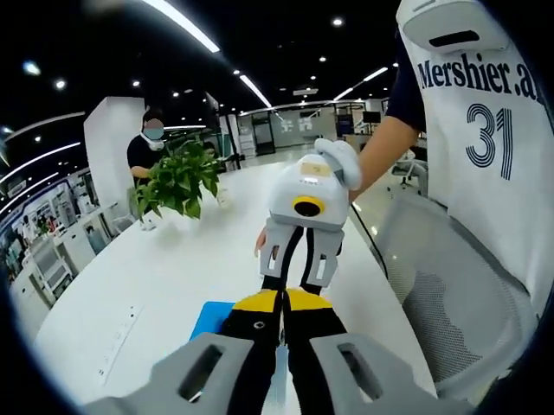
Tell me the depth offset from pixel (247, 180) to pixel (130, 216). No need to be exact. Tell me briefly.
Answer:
The front-to-back separation from pixel (247, 180) back to pixel (130, 216) is 0.5m.
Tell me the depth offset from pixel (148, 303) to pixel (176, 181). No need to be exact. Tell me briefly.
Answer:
The front-to-back separation from pixel (148, 303) back to pixel (176, 181) is 0.2m.
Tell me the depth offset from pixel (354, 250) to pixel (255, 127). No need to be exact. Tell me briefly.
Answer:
The front-to-back separation from pixel (354, 250) back to pixel (255, 127) is 4.8m.
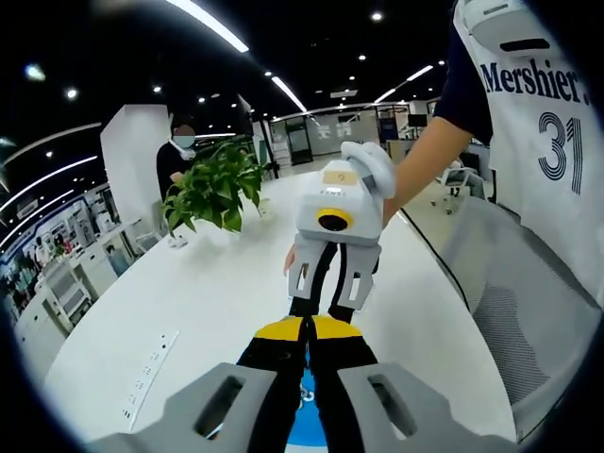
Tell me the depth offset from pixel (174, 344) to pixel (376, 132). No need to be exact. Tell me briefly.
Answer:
The front-to-back separation from pixel (174, 344) back to pixel (376, 132) is 4.7m.
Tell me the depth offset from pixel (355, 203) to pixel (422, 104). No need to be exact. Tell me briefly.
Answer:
The front-to-back separation from pixel (355, 203) back to pixel (422, 104) is 4.2m.
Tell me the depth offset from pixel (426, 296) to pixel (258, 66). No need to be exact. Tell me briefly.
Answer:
The front-to-back separation from pixel (426, 296) back to pixel (258, 66) is 2.3m.
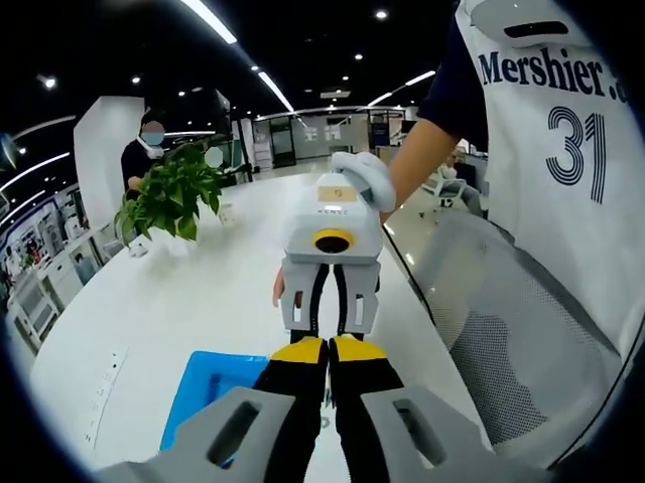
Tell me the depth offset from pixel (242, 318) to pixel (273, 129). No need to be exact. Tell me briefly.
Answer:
The front-to-back separation from pixel (242, 318) back to pixel (273, 129) is 4.5m.
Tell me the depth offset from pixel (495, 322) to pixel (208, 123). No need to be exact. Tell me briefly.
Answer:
The front-to-back separation from pixel (495, 322) back to pixel (208, 123) is 3.8m.
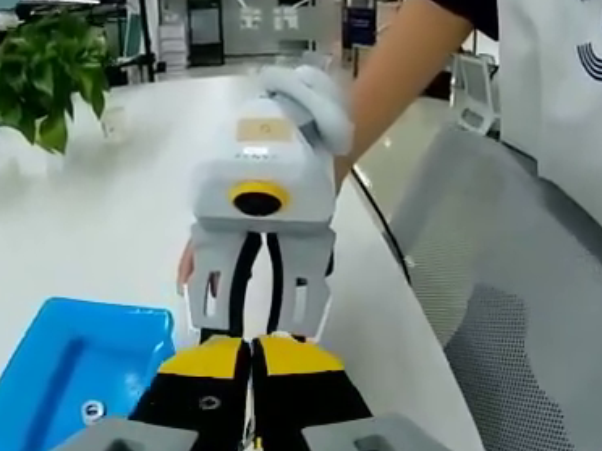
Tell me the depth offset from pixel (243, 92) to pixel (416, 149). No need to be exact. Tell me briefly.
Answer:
The front-to-back separation from pixel (243, 92) back to pixel (416, 149) is 1.6m.
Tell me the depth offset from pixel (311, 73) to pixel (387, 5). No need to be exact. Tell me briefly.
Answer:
The front-to-back separation from pixel (311, 73) back to pixel (387, 5) is 4.7m.
